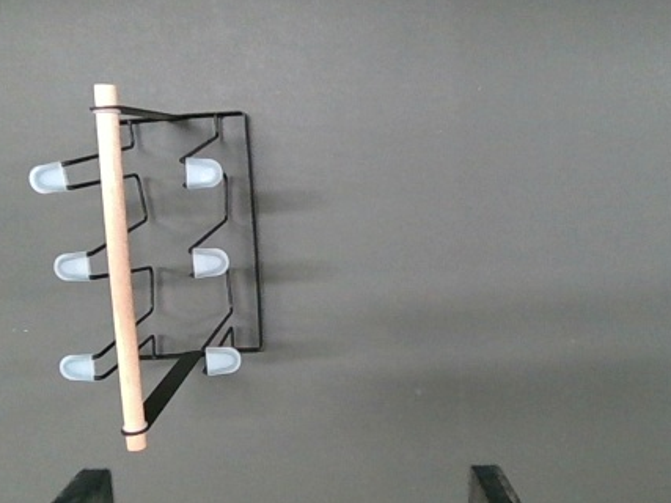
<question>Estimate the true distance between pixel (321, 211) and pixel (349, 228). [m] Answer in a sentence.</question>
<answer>It's about 0.031m.</answer>
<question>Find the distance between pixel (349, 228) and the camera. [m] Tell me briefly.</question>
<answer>Roughly 0.579m from the viewpoint.</answer>
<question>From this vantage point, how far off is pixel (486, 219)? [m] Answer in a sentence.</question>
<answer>I'd say 0.576m.</answer>
